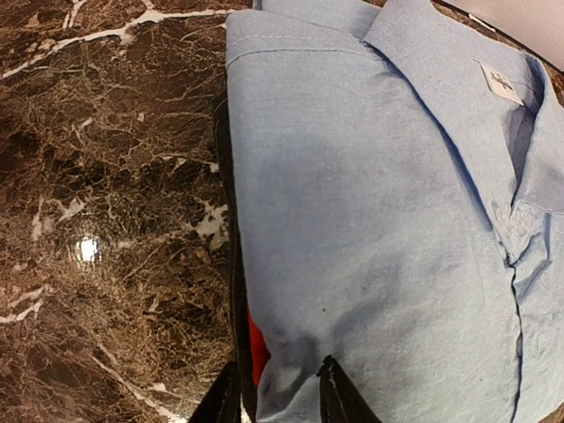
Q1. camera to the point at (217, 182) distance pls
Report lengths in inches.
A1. 7.2in

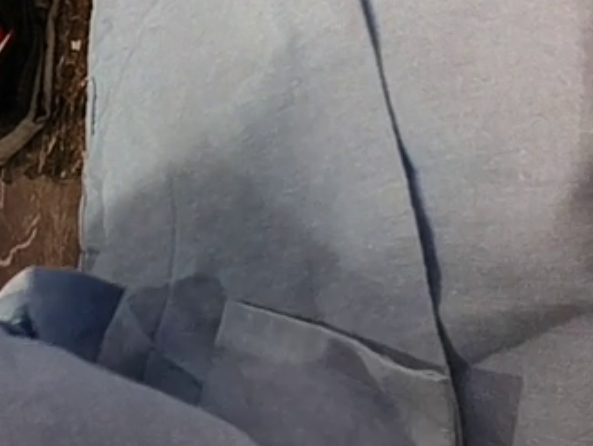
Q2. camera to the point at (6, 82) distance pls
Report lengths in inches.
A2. 14.5in

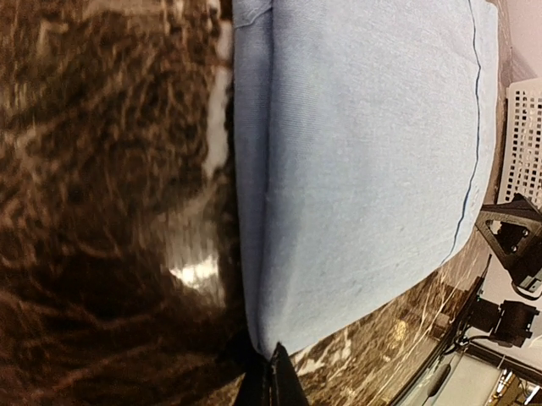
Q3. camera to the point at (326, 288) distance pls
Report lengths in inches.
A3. 4.1in

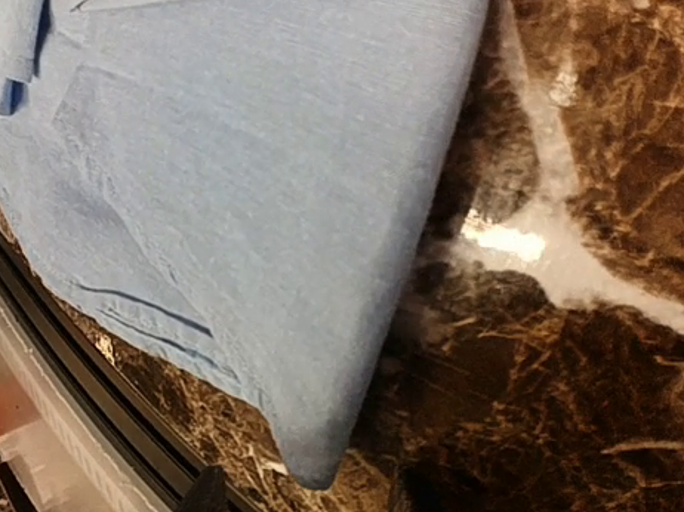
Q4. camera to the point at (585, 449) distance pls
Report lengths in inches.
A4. 2.9in

